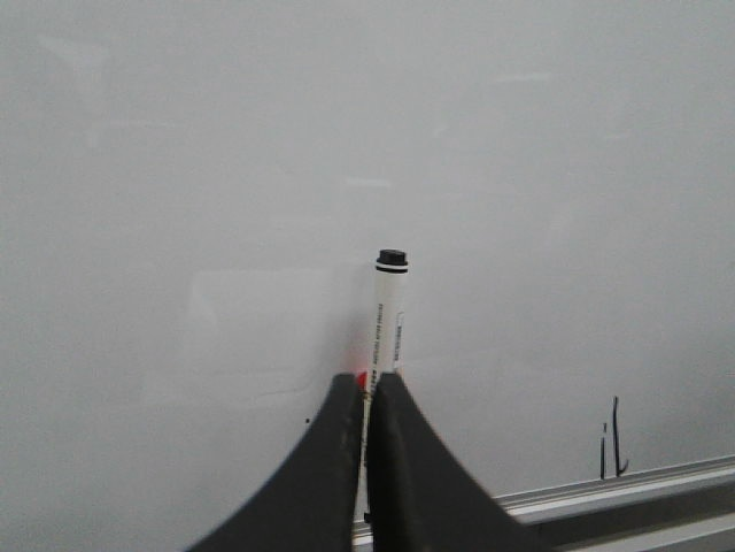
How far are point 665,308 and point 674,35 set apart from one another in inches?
6.27

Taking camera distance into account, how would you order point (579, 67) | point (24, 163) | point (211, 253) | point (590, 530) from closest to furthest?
point (24, 163), point (211, 253), point (579, 67), point (590, 530)

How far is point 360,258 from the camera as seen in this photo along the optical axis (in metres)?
0.272

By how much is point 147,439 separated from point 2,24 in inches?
6.84

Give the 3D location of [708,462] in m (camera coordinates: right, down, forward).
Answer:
(0.234, 0.144, 0.393)

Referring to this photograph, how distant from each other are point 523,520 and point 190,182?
265 millimetres

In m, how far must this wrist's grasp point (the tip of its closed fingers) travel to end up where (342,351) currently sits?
0.163

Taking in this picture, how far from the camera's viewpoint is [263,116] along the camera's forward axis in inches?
9.57

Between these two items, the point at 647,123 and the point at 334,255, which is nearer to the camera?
the point at 334,255

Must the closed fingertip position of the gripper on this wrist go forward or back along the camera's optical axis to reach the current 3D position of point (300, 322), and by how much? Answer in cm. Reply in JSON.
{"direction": "forward", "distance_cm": 15.1}

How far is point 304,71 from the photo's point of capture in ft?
0.806

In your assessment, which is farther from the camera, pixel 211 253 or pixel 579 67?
pixel 579 67

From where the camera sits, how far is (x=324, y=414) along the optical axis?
0.094 m

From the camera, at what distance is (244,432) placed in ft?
0.877

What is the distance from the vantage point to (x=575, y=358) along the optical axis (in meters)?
0.333

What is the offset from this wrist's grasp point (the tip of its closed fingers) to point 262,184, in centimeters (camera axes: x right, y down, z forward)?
(-4.6, -6.3, 13.2)

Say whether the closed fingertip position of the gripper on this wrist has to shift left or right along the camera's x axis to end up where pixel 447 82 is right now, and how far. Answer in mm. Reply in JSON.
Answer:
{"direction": "right", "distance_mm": 38}

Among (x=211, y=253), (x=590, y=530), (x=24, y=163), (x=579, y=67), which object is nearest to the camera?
(x=24, y=163)

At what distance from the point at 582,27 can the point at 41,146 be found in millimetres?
257

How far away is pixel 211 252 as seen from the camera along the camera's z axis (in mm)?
246

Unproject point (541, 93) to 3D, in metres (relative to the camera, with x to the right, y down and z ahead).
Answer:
(0.089, -0.081, 0.291)

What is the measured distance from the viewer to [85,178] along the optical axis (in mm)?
223

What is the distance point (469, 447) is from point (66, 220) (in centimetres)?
23.2

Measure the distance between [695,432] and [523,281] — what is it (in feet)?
0.614

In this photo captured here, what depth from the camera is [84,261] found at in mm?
229

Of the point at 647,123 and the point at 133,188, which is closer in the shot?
the point at 133,188

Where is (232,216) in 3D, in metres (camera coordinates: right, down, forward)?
(-0.059, -0.016, 0.247)
